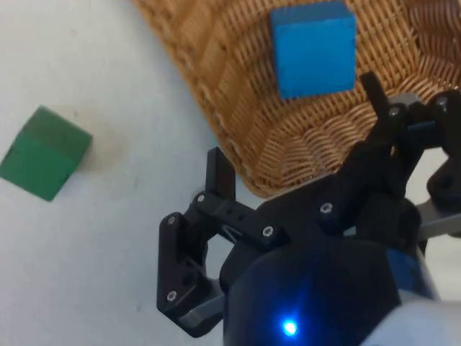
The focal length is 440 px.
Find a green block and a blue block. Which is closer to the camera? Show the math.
Green block: at (45, 153), depth ≈ 34.1 cm
Blue block: at (314, 47), depth ≈ 28.1 cm
Depths: 28.1 < 34.1
Closer to the camera: blue block
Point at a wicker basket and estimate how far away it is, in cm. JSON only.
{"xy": [216, 65], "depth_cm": 31.8}
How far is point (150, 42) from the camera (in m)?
0.345
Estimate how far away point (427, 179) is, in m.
0.421
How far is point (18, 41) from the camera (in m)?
0.343
